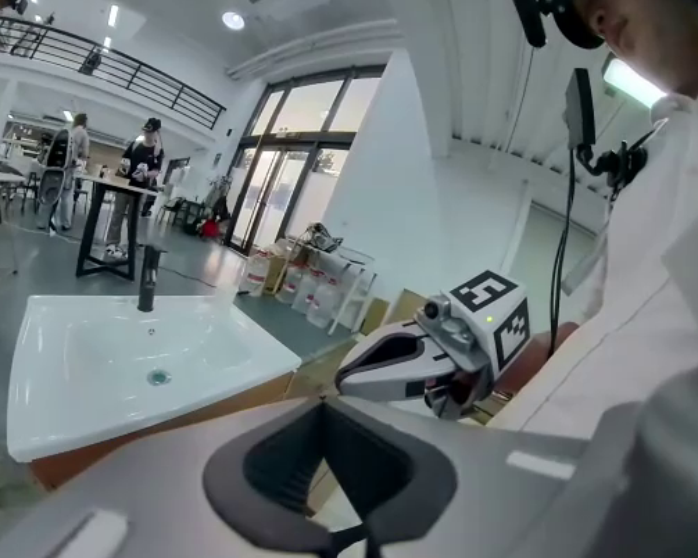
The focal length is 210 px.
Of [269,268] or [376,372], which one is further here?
[269,268]

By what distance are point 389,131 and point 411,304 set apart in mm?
2419

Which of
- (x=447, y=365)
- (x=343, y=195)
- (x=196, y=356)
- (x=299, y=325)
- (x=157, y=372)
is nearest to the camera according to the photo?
(x=447, y=365)

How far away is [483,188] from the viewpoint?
219.3 centimetres

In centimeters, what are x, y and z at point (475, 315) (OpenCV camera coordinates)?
(12.1, 3.3, 18.5)

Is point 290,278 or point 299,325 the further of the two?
point 290,278

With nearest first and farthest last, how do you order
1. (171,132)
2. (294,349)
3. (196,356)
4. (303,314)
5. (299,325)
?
(196,356), (294,349), (299,325), (303,314), (171,132)

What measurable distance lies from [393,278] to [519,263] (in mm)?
1464

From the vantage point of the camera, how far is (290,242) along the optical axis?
2.73 meters

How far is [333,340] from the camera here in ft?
6.66

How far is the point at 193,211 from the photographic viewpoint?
4183 mm

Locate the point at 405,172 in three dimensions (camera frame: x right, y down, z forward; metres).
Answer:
(0.750, -1.375, 2.574)

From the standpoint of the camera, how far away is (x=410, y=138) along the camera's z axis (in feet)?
8.42

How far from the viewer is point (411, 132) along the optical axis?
255.9cm

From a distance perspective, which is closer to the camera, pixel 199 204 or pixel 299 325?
pixel 299 325

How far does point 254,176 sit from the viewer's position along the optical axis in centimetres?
424.0

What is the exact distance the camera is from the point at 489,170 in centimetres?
216.3

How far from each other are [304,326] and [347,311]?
64.2 cm

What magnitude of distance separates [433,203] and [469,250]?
2.296 ft

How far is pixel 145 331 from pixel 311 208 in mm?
3470

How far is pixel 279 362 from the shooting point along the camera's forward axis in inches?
19.80

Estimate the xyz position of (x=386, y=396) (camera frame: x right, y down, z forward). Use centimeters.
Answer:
(3.5, 10.2, 16.7)

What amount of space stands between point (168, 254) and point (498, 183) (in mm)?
4201
